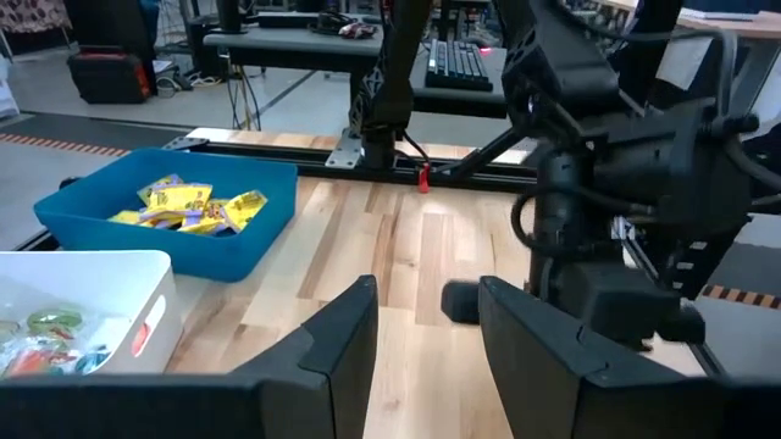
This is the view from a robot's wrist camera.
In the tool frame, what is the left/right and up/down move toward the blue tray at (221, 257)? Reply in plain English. The alignment correction needed for the blue tray at (221, 257) in the gripper's own frame is 7.7 in left and 4.9 in down.
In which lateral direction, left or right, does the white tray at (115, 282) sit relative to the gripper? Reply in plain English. The lateral correction needed for the white tray at (115, 282) is to the left.
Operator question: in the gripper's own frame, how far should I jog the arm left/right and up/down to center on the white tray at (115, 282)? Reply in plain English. The in-plane displacement from the gripper axis to the white tray at (115, 282) amounts to 10.8 in left and 4.8 in down.
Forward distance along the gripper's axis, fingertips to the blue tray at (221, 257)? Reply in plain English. Measured along the approach axis, the fingertips are short of the blue tray at (221, 257) by 11.3 in.
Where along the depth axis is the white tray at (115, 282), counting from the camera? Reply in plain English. The camera sees the white tray at (115, 282) at a depth of 14.5 in.
